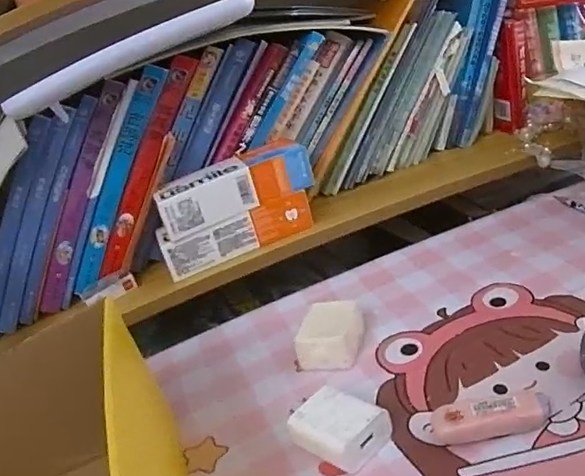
Q1. For this image, determine the depth of the spot at pixel x=369, y=396. Roughly is fine.
A1. Somewhere near 0.39 m.

Q2. So is the spot at pixel x=260, y=128 further from the camera than 0.3 m, would you say? True or false?
A2. true

Q3. Along the viewing direction, how far away is the spot at pixel x=224, y=79? Roughly is fine.
A3. 0.55 m from the camera.

Q4. From where the camera is, is the spot at pixel x=310, y=419 the more distant one compared to the spot at pixel x=128, y=295? True or false?
A4. false

Q5. How far does the spot at pixel x=140, y=27 lie from the point of view of this shot? Roughly is fine.
A5. I'd say 0.67 m.

